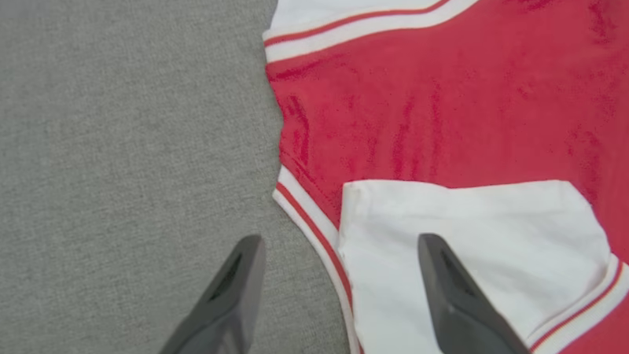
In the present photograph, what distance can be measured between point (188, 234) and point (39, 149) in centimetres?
9.5

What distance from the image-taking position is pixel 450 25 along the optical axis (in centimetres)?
22.8

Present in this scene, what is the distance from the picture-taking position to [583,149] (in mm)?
204

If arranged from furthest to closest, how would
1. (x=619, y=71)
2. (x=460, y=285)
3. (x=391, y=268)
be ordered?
(x=619, y=71) > (x=391, y=268) > (x=460, y=285)

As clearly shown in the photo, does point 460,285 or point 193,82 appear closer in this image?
point 460,285

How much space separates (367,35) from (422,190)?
0.305ft

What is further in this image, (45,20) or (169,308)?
(45,20)

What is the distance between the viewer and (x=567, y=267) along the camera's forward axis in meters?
0.184

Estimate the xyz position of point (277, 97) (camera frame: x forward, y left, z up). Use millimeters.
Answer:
(218, 19, 43)

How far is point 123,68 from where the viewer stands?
0.234m

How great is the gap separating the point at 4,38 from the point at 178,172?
0.470ft

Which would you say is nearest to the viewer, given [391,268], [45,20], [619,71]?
[391,268]

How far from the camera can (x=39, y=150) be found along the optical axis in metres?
0.217

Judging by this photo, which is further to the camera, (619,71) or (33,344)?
(619,71)

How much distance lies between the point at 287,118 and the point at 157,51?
3.47 inches

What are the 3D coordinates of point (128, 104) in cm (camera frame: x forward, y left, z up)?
(22.5, 10.1, 3.9)

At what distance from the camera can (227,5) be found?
0.248 m

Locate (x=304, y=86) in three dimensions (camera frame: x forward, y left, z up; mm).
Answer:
(217, 5, 48)

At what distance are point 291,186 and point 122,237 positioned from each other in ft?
0.288

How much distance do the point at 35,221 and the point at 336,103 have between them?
16.4cm

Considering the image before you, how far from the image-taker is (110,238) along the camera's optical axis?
0.651 feet

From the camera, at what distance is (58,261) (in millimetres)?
196

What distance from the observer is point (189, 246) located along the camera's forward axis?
19.6cm
